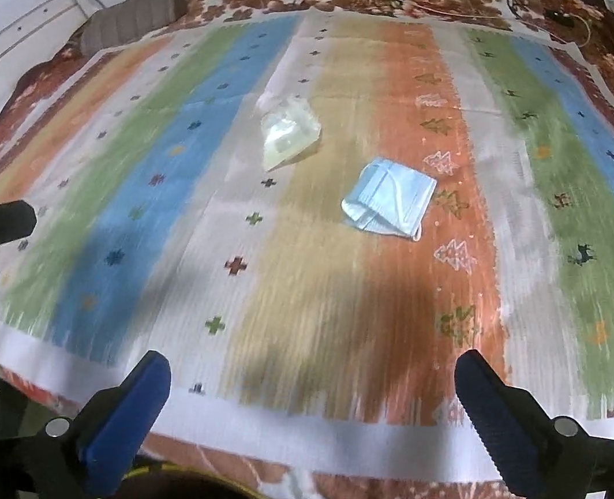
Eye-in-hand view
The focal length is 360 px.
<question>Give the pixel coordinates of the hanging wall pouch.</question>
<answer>can't see any hanging wall pouch</answer>
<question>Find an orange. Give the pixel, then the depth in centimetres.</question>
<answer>not in the image</answer>
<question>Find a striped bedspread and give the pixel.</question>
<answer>column 374, row 296</answer>
